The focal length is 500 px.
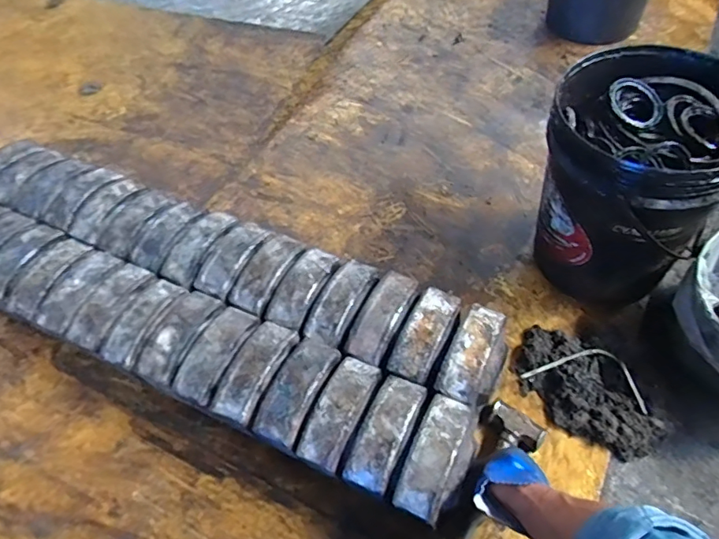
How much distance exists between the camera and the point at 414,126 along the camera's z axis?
1407 mm

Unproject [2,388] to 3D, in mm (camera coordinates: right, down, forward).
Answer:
(-732, 247, 1093)

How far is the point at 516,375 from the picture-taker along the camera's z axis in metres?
0.921

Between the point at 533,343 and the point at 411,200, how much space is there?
48.5 cm

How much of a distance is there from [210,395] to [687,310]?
31.38 inches

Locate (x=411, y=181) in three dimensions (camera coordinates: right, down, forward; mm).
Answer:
(138, -228, 1280)

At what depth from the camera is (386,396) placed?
74.5cm

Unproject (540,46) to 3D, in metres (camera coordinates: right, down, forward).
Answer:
(0.633, -0.780, 1.685)

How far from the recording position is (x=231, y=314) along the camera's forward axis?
883 mm

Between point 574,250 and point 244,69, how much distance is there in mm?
1169

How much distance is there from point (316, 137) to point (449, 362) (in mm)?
866

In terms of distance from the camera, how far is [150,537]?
2.887 feet

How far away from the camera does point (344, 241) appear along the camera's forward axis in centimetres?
117.9

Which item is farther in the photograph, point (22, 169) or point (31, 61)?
point (31, 61)

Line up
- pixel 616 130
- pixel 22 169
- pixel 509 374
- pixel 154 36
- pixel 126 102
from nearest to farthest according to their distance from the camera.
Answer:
pixel 616 130, pixel 509 374, pixel 22 169, pixel 126 102, pixel 154 36

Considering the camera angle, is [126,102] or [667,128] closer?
[667,128]

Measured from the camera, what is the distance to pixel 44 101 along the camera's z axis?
168.4 centimetres

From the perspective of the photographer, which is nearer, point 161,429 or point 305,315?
point 305,315

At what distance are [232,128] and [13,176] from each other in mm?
532

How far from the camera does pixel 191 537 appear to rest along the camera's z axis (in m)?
0.867

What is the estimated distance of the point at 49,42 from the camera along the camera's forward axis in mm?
1892

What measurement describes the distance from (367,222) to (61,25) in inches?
60.66

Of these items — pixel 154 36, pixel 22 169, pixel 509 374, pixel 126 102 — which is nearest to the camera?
pixel 509 374
